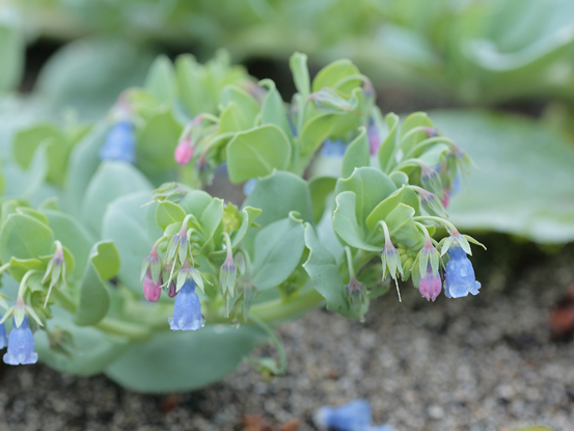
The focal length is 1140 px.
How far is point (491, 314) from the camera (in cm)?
33.8
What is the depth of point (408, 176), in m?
0.24
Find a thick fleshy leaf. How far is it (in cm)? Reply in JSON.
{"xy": [184, 359], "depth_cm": 27.9}
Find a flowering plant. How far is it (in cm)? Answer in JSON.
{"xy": [167, 224], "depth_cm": 23.6}
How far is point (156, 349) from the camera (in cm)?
28.0
